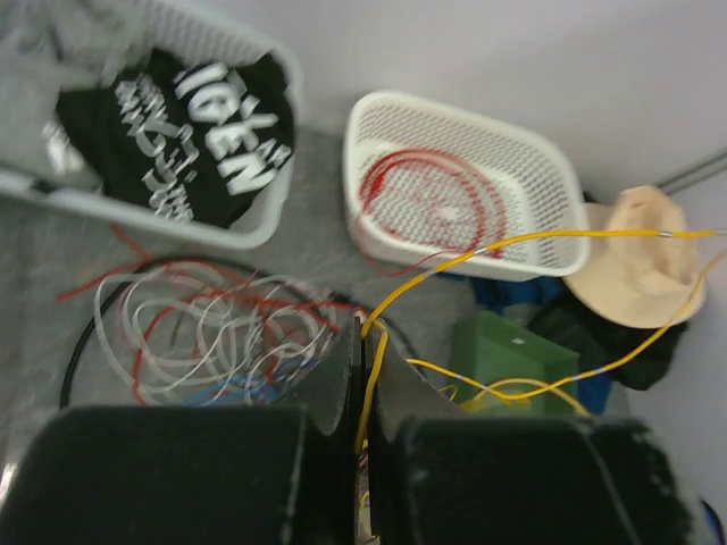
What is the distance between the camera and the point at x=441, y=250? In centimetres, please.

Its depth is about 52.7 cm.

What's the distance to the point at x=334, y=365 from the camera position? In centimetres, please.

10.2 cm or so.

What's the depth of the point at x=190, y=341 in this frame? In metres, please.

0.453 m from the camera.

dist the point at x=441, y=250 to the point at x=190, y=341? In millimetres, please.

About 294 mm, straight-line.

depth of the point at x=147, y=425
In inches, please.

Roughly 1.3 in from the viewpoint.

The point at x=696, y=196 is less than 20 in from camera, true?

no

